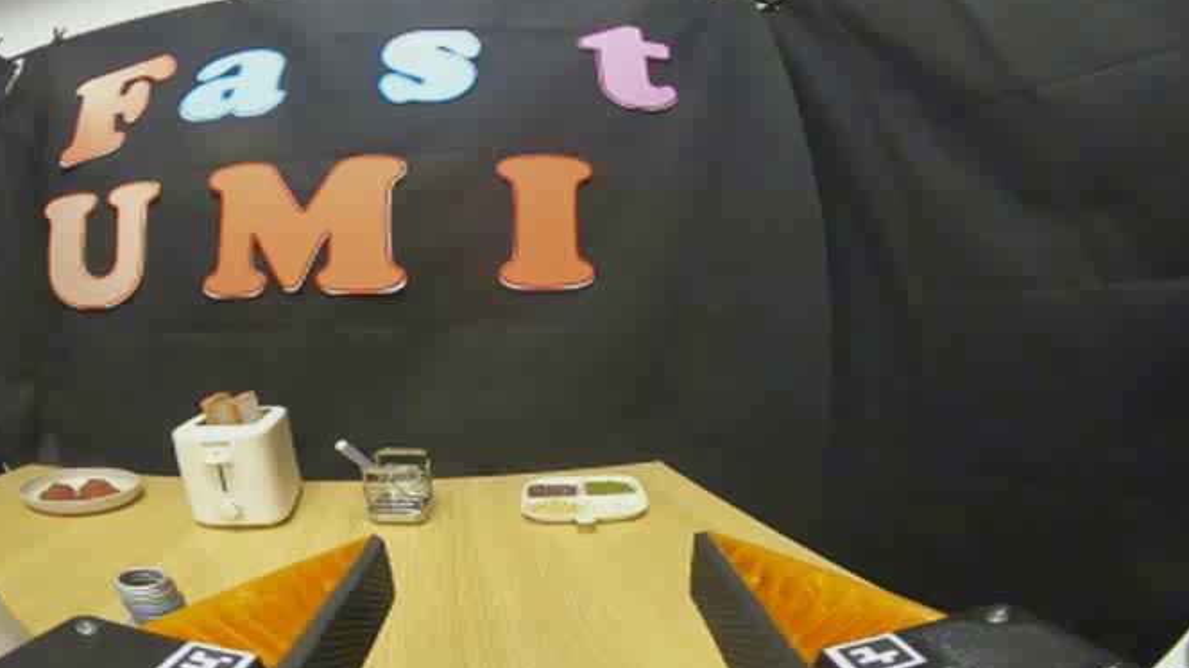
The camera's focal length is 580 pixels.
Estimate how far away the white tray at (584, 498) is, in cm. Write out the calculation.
True size ≈ 17.8 cm
Edge pixels: (520, 499), (647, 499)
Size in the image = 647 − 520 = 127 px
Distance = focal length × true size / size in the image = 580 × 17.8 / 127 = 81.3 cm
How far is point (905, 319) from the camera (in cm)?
87.3
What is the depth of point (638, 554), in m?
0.60
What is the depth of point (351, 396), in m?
0.97
